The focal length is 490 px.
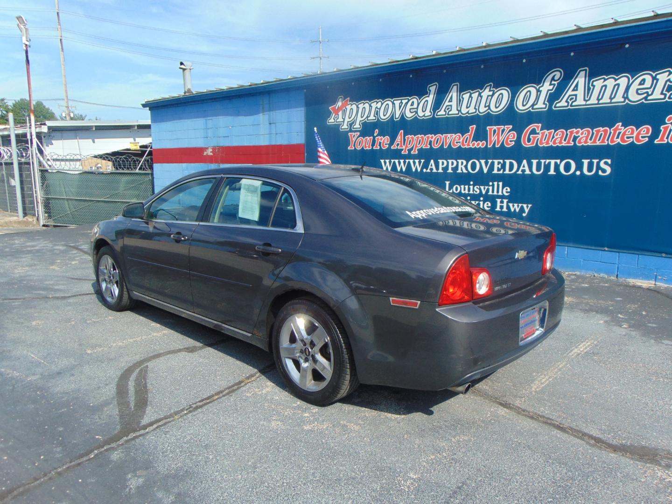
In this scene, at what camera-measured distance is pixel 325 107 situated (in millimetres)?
9664

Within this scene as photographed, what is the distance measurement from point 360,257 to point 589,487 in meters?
1.71

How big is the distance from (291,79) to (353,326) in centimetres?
815

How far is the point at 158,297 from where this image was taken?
4.63 metres

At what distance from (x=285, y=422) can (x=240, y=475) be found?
22.3 inches

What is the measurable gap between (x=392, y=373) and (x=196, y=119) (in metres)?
10.9

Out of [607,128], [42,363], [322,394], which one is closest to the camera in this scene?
[322,394]

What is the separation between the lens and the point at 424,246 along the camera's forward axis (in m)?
2.84

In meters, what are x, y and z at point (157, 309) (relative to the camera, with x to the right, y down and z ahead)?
(-2.02, 0.64, 5.54)

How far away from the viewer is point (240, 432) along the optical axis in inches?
118

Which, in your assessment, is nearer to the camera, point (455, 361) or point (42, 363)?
point (455, 361)

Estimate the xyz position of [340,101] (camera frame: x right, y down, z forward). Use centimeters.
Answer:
(8, -287, 941)

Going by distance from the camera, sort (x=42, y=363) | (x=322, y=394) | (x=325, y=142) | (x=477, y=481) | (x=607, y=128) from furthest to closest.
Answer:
(x=325, y=142)
(x=607, y=128)
(x=42, y=363)
(x=322, y=394)
(x=477, y=481)

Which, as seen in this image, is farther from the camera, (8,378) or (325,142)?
(325,142)

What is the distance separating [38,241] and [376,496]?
10.6m

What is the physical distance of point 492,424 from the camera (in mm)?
3088

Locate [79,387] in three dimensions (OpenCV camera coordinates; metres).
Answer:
(-1.88, 0.99, 3.61)

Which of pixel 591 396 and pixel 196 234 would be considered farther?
pixel 196 234

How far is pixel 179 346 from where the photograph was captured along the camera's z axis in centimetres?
441

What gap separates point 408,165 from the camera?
859 centimetres

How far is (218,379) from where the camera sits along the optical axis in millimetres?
3744

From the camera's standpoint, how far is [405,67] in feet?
26.8

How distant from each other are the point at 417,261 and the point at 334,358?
2.79 feet
